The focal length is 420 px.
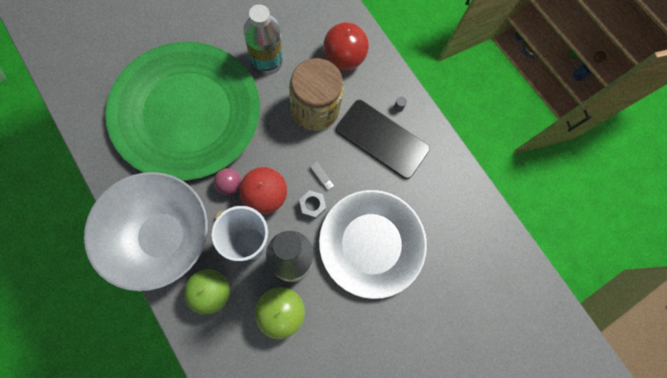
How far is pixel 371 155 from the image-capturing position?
0.707 metres

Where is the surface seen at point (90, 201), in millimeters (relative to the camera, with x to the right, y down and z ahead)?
(-917, 46, 1576)

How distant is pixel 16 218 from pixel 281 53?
1.406 m

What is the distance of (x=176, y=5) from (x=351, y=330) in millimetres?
643

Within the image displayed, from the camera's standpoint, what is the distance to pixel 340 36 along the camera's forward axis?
68.6 cm

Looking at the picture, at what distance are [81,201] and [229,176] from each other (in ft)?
4.011

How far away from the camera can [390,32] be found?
185.8 centimetres

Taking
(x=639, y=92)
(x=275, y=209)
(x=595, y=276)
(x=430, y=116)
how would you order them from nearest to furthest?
(x=275, y=209) < (x=430, y=116) < (x=639, y=92) < (x=595, y=276)

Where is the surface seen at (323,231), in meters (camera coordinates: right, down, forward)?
(-0.015, 0.068, 0.657)

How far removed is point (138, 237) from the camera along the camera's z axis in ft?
2.123

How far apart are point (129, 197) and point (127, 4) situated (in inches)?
14.54

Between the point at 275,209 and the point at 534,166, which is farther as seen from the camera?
the point at 534,166

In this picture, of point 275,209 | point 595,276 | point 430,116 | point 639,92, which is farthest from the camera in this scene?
point 595,276

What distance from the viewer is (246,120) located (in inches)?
27.50

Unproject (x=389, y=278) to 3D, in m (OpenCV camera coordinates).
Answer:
(0.088, 0.140, 0.654)

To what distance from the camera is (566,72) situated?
1.695 m

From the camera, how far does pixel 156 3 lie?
2.482 feet

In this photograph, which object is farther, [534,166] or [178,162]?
[534,166]

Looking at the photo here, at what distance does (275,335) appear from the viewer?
0.580 m

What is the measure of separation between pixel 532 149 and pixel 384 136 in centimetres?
129.1

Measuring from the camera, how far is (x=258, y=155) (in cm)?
69.9

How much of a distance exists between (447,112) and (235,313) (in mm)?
1408
